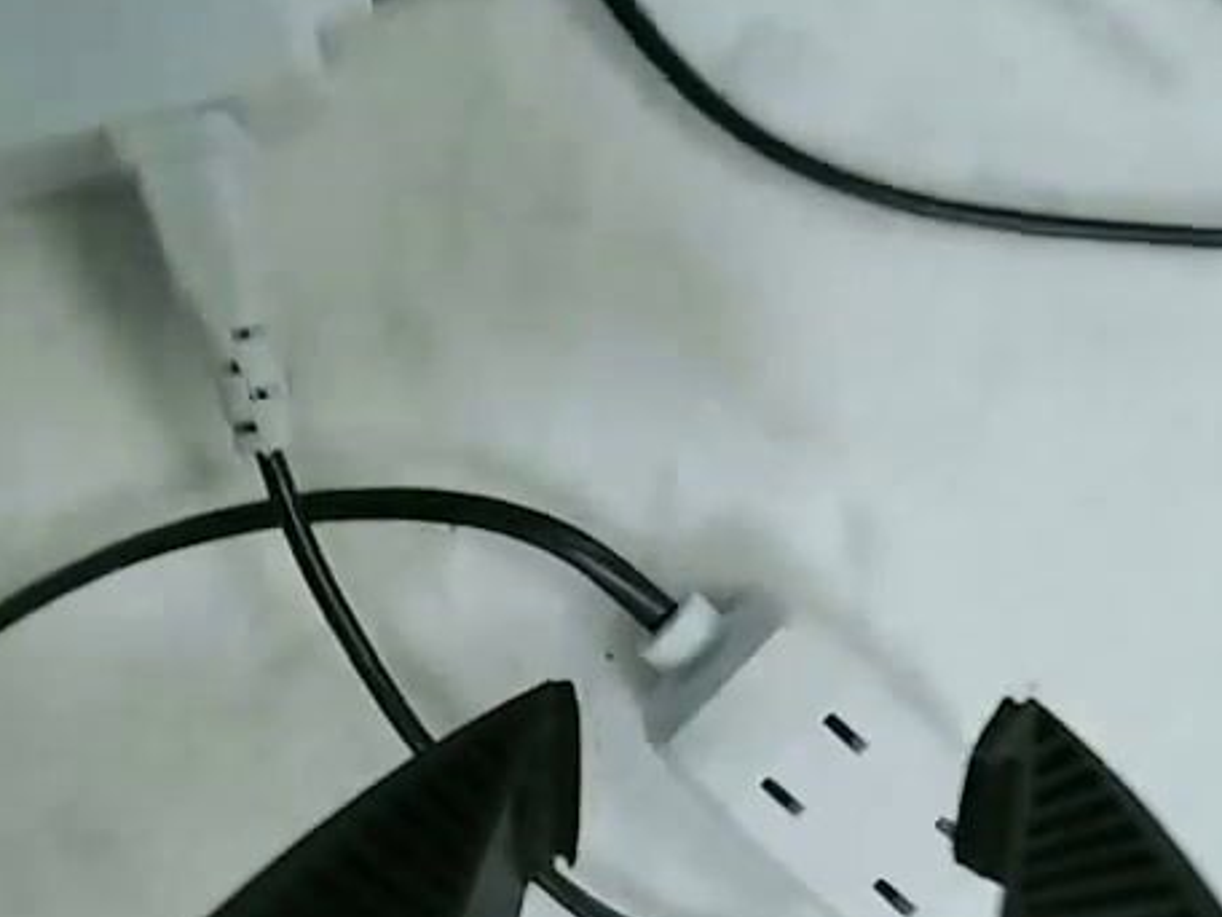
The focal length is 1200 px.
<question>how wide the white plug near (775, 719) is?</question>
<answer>approximately 1.1in</answer>
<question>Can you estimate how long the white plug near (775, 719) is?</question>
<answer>approximately 2.2in</answer>
